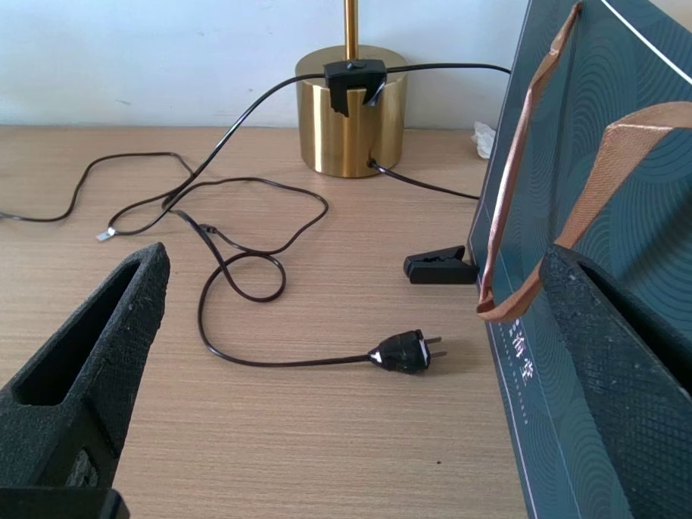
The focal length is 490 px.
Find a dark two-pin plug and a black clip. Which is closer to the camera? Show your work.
Dark two-pin plug: pixel (400, 354), depth ≈ 36.9 cm
Black clip: pixel (434, 267), depth ≈ 43.3 cm
Depths: 36.9 < 43.3
Answer: dark two-pin plug
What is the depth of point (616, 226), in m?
0.210
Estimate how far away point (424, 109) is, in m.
0.614
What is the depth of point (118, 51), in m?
0.585
